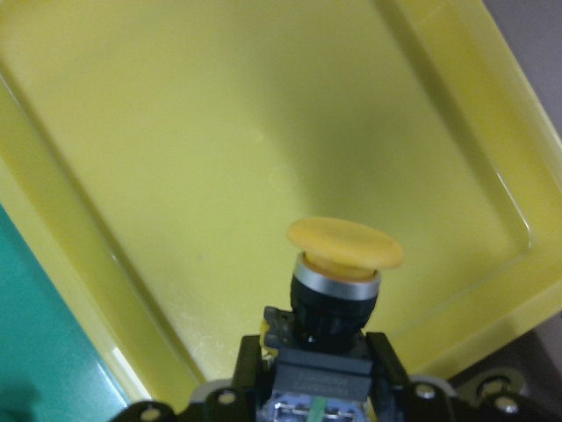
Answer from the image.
Image up/down needed from the tool axis for the yellow-capped button at (343, 252):
up
the yellow-capped button at (343, 252) offset left or right of the gripper:
0.8 centimeters to the right
